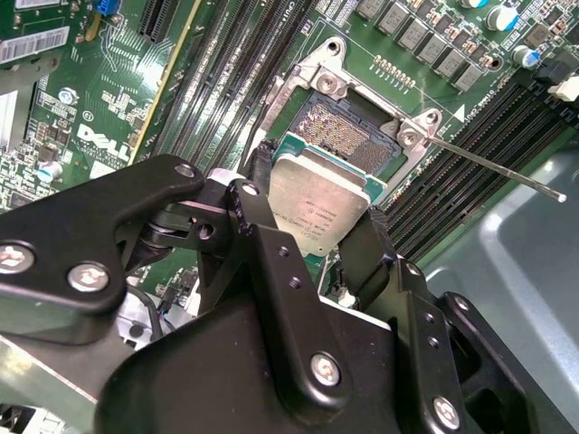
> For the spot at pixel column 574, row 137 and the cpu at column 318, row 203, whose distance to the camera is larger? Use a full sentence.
Comparing the spot at pixel column 574, row 137 with the cpu at column 318, row 203, the object at greater depth is the spot at pixel column 574, row 137.
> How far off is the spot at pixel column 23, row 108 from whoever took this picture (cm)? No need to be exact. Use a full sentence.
The spot at pixel column 23, row 108 is at a depth of 17 cm.
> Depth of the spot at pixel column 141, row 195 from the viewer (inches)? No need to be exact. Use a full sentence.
From the lens, the spot at pixel column 141, row 195 is about 3 in away.
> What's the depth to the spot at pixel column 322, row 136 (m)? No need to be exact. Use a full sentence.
The range from the camera to the spot at pixel column 322, row 136 is 0.17 m.
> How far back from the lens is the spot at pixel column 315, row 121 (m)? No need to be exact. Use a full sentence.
Relative to the camera, the spot at pixel column 315, row 121 sits at a depth of 0.17 m.
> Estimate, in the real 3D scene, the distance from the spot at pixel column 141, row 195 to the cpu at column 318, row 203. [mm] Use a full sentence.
The direct distance between the spot at pixel column 141, row 195 and the cpu at column 318, row 203 works out to 76 mm.
